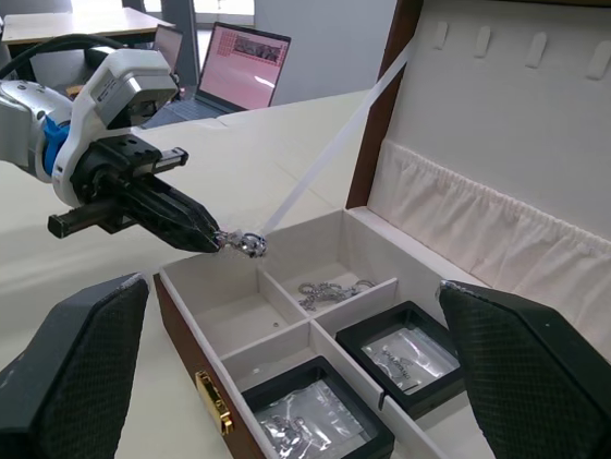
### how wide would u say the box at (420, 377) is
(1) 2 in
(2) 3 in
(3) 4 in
2

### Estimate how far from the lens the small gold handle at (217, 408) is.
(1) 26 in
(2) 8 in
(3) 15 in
2

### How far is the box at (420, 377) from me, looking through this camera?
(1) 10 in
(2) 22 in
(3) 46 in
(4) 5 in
1

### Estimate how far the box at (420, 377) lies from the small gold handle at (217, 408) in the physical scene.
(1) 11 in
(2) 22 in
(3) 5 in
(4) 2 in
3

